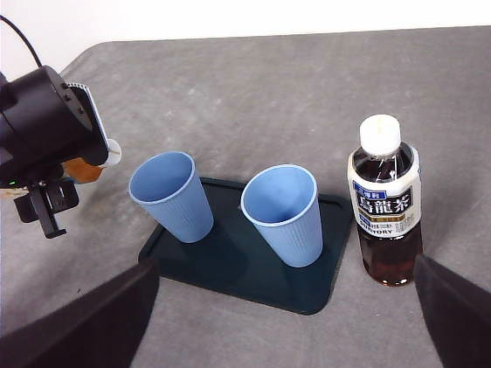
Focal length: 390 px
the on-screen vertical direction for getting the tea bottle at pixel column 385, row 206 to the tray at pixel column 254, row 273 is down
The tray at pixel column 254, row 273, as compared with the tea bottle at pixel column 385, row 206, is found further to the left in the image.
